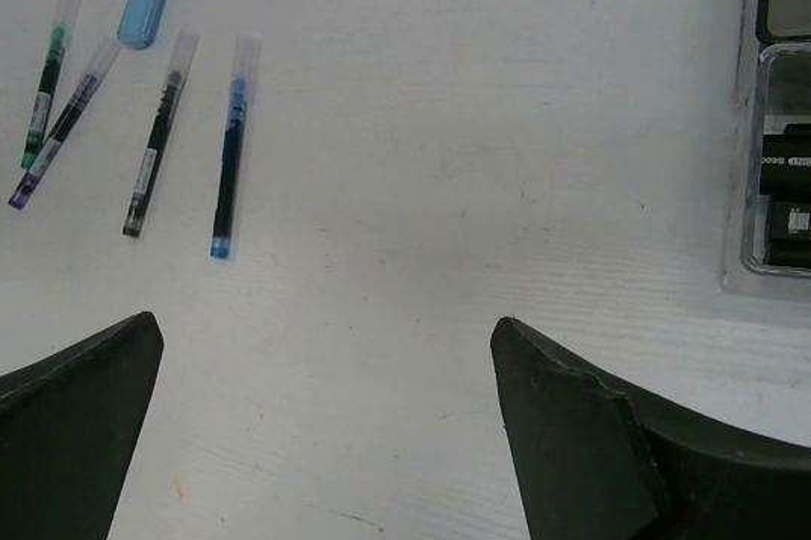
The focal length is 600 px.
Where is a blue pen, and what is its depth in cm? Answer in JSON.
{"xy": [247, 46], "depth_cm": 37.9}
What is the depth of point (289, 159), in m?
0.349
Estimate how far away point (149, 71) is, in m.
0.409
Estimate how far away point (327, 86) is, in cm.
34.8
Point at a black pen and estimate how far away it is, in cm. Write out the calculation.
Pixel: (183, 56)
Endpoints: (130, 234), (189, 33)
Size in the image = √((189 - 130)² + (234 - 33)²) = 209 px
Actual size ≈ 14.3 cm
Distance from the camera = focal length · actual size / size in the image = 600 · 14.3 / 209 = 41.1 cm
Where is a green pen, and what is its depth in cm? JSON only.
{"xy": [68, 3], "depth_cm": 46.0}
